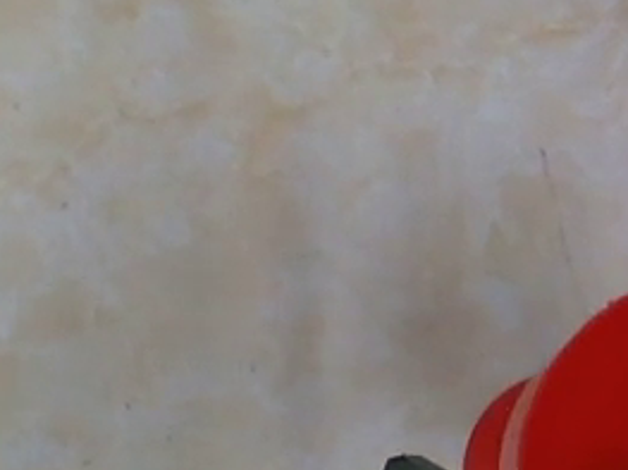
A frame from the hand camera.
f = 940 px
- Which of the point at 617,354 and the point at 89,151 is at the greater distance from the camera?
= point at 89,151
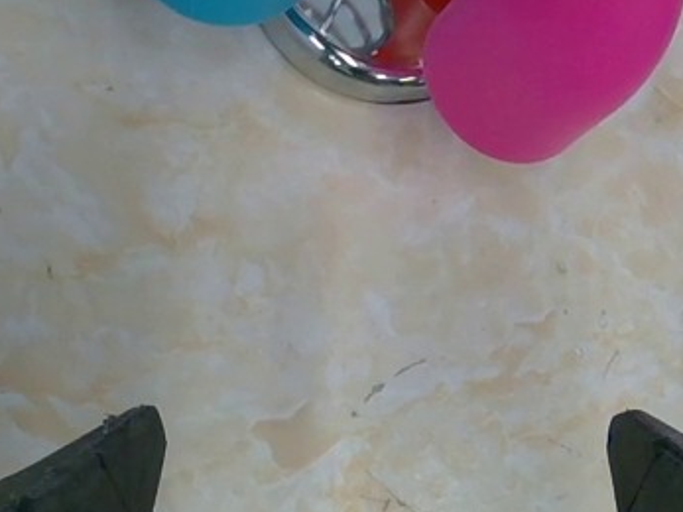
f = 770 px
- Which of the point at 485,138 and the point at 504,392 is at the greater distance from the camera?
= point at 504,392
